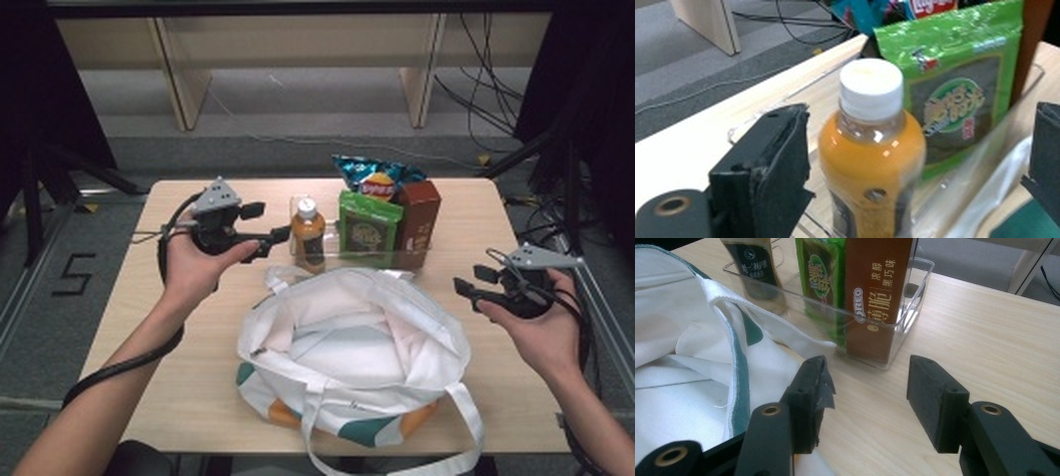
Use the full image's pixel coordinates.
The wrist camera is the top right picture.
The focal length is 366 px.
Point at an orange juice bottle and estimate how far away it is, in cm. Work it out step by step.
Location: (871, 151)
Endpoints: (825, 179), (916, 179)
Apparent size = 916 - 825 = 91 px
Physical size ≈ 4.9 cm
Depth = focal length * physical size / apparent size = 366 * 4.9 / 91 = 19.7 cm
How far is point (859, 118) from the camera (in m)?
0.177
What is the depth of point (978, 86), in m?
0.293
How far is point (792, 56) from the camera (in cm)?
164.7
